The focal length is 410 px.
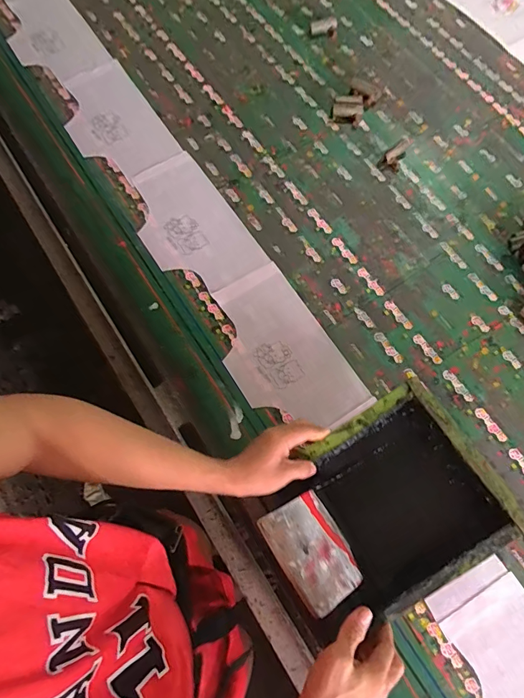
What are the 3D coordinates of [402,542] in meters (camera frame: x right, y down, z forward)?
(0.192, 0.264, 0.526)

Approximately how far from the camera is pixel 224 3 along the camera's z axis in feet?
3.527

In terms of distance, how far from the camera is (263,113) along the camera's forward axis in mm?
908

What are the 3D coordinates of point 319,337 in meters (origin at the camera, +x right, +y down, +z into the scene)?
(0.097, -0.016, 0.686)

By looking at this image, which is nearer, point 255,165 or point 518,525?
point 518,525

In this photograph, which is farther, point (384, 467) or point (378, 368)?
point (378, 368)

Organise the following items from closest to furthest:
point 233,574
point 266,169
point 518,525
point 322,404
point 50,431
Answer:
1. point 50,431
2. point 518,525
3. point 233,574
4. point 322,404
5. point 266,169

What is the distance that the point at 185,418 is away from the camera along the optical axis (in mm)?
662

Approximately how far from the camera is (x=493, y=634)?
48.9 cm

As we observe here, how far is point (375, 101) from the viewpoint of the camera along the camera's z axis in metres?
0.896

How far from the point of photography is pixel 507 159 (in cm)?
81.6

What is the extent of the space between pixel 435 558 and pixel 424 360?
0.302 metres

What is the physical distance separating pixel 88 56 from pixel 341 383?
0.883 metres

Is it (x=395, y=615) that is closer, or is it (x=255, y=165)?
(x=395, y=615)

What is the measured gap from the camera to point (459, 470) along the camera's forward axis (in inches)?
20.31

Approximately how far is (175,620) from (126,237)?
635 mm

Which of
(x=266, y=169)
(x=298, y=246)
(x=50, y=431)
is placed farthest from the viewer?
(x=266, y=169)

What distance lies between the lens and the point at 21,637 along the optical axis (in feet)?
0.772

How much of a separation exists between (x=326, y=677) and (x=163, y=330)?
0.539 m

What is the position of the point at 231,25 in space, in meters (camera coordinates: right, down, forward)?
(-0.064, -0.722, 1.034)

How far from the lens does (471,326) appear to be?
67.8cm

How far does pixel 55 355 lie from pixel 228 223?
1.285 metres

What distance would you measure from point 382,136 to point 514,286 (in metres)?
0.396
